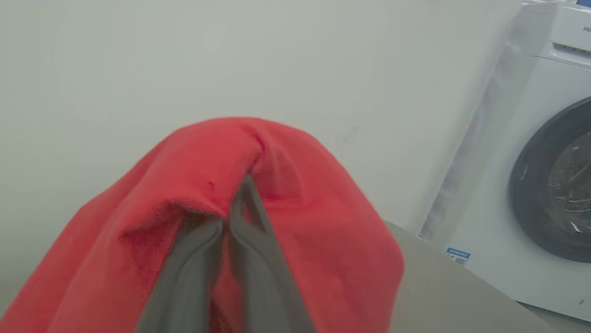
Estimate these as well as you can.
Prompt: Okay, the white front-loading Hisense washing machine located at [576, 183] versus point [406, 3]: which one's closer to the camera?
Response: point [406, 3]

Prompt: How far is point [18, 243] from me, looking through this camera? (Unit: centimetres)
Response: 44.0 centimetres

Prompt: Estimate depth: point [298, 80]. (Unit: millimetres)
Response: 648 millimetres

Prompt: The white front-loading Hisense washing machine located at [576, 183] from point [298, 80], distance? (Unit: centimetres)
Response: 75.2 centimetres

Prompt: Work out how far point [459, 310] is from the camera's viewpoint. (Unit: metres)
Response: 0.504 metres

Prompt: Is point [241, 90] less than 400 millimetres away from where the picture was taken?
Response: no

